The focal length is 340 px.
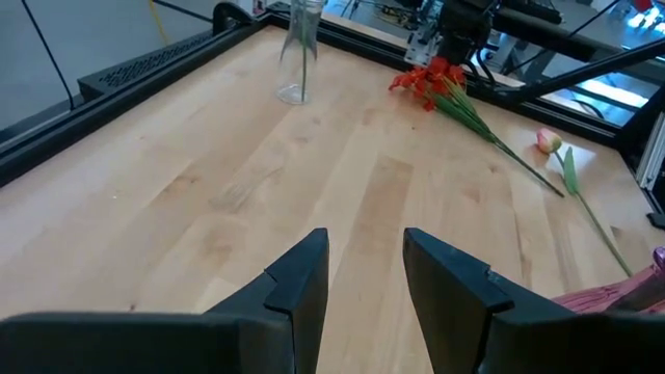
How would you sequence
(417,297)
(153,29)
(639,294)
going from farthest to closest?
(153,29), (639,294), (417,297)

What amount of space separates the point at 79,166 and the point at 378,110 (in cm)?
40.4

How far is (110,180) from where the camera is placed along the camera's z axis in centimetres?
33.3

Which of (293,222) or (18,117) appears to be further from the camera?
(18,117)

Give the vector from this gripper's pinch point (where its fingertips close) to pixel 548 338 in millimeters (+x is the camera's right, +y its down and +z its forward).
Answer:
(18, 1, -65)

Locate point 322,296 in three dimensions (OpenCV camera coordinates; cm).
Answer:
(-0.3, 2.8, 8.9)

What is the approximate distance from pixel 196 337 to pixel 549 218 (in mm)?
509

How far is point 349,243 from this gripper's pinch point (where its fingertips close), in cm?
23.8

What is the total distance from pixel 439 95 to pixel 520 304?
1.891ft

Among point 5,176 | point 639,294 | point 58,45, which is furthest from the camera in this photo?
point 58,45

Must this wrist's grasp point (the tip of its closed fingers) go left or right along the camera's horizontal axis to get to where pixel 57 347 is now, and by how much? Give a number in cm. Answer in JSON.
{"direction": "left", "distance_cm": 4.0}

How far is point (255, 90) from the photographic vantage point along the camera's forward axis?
50.5cm

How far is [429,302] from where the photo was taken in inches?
3.38

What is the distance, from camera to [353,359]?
265mm

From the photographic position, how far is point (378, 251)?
0.346 metres

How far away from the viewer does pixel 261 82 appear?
525mm

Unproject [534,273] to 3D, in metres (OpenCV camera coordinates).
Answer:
(0.222, 0.092, 0.371)

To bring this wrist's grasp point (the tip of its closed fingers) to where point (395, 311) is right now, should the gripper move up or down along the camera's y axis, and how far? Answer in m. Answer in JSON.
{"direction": "down", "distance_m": 0.090}

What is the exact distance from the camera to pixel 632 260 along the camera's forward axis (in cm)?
42.4

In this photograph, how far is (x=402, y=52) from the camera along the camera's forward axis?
0.701 meters

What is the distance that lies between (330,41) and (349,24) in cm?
11.3

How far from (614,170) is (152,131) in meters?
0.730

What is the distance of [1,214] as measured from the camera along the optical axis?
0.283 metres

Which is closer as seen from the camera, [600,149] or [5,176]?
[5,176]

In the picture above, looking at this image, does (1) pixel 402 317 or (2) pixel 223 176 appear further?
(2) pixel 223 176

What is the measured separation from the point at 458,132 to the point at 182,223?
0.440m

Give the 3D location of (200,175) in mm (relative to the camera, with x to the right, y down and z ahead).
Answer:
(-147, -17, 365)
